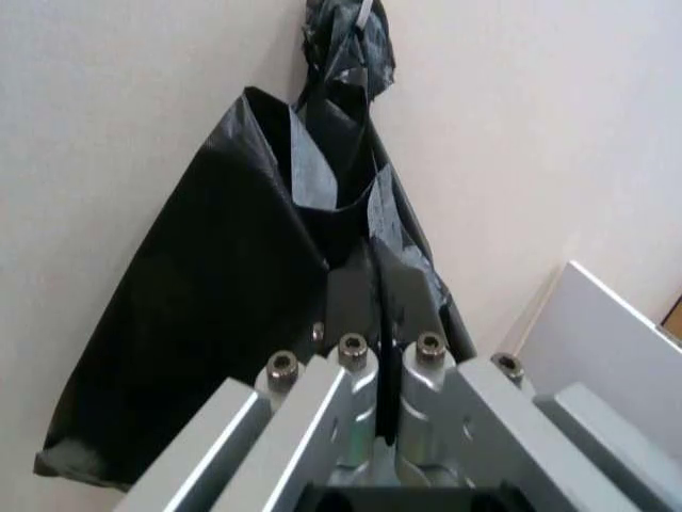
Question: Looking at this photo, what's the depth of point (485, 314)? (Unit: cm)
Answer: Depth: 65.4 cm.

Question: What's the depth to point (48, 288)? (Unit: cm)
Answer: I'd estimate 27.8 cm.

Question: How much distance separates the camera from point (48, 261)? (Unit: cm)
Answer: Looks like 26.9 cm.

